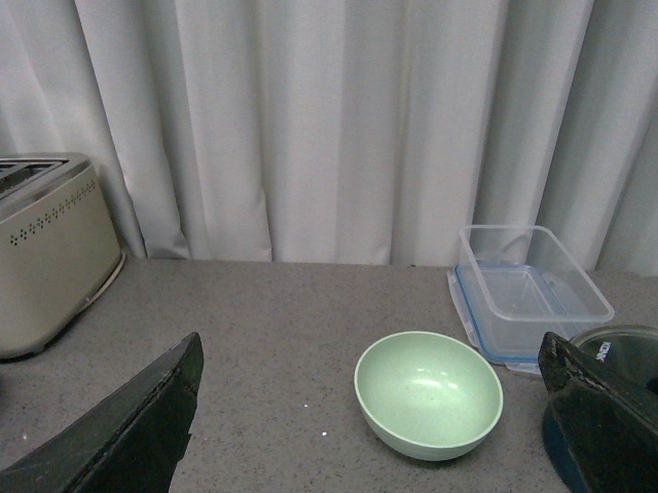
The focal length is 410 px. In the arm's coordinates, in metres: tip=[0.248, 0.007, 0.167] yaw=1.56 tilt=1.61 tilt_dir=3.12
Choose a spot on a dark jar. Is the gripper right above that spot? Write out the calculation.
Dark jar: at (617, 354)
Spot straight below the gripper: below the image
Error right in the image: about 0.264 m
Error up in the image: about 0.221 m
Image right, in the arm's axes = (cos(yaw), sin(yaw)) = (cos(1.56), sin(1.56)) = (0.011, 1.000)
Image up, in the arm's axes = (-sin(yaw), cos(yaw)) = (-1.000, 0.011)
Move = error right * image right + error up * image up = 0.264 * (0.011, 1.000) + 0.221 * (-1.000, 0.011) = (-0.218, 0.266) m
Target = tip + move = (0.248, 0.007) + (-0.218, 0.266) = (0.030, 0.273) m
Distance to move = sqrt((-0.218)^2 + 0.266^2) = 0.344 m
Lined up (within 0.02 m)? 0.344 >= 0.02, so no
